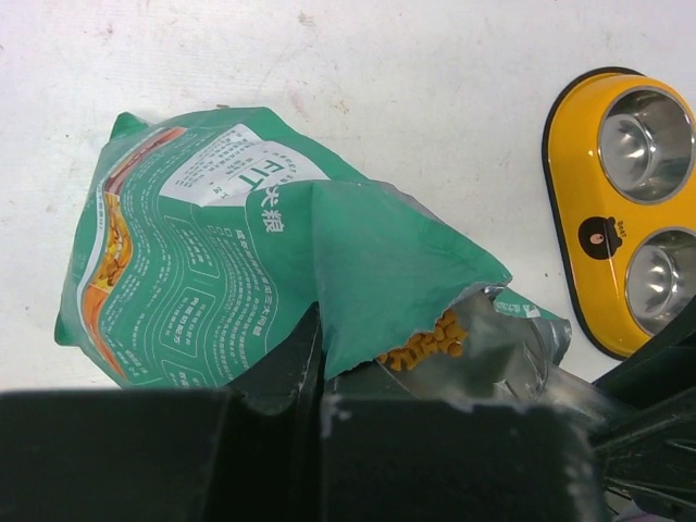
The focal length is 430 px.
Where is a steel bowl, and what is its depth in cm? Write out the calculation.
Position in the image: (646, 129)
Edge pixels: (647, 87), (647, 202)
Span in the image = 202 - 87 = 115 px
Physical span: about 13.4 cm
Depth = focal length * physical span / span in the image = 430 * 13.4 / 115 = 50.1 cm
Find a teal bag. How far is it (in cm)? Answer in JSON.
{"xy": [223, 222], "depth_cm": 15.9}
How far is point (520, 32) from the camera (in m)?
0.505
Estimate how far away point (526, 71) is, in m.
0.510
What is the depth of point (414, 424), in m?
0.032
